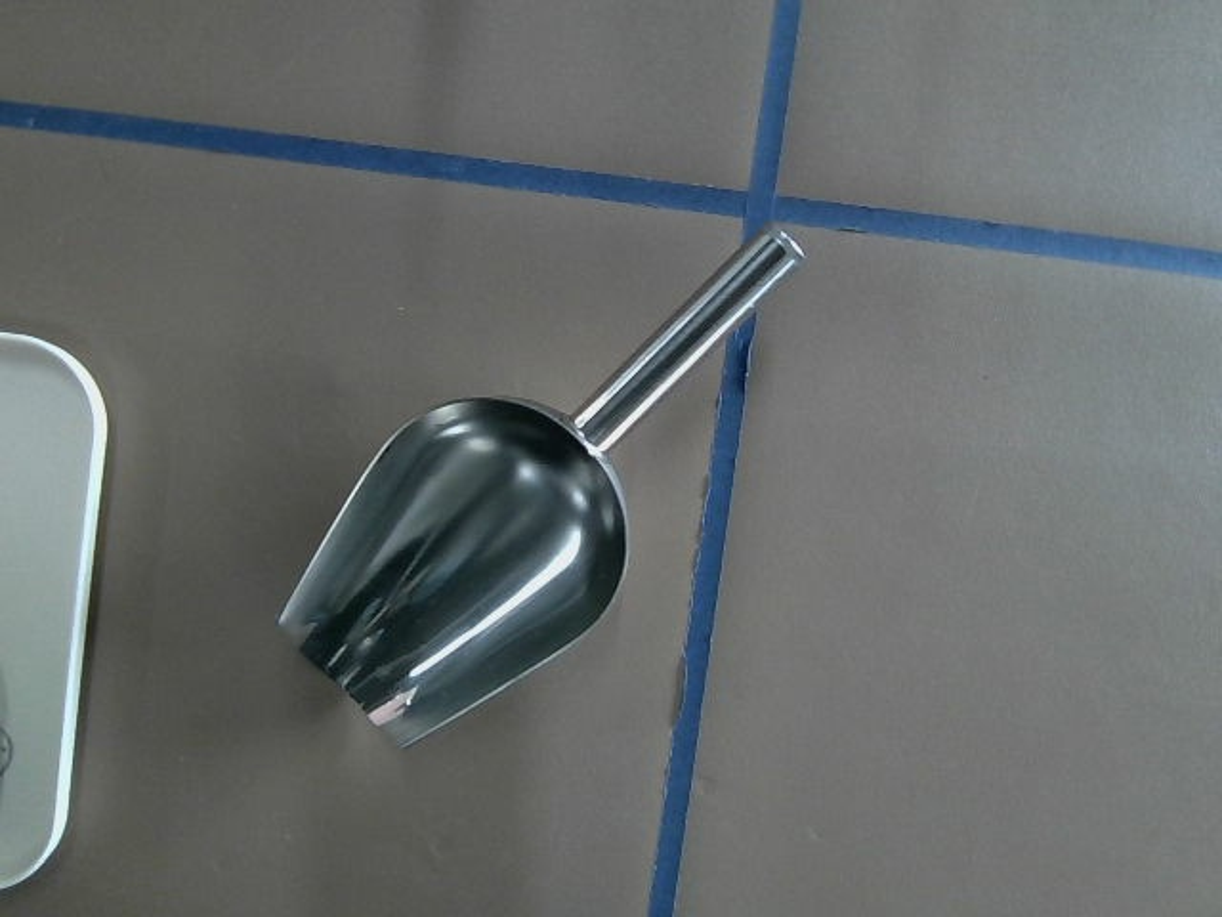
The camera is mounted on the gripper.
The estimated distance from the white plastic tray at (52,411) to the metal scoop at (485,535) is 18.5 cm.
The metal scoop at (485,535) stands 5.6 cm high.
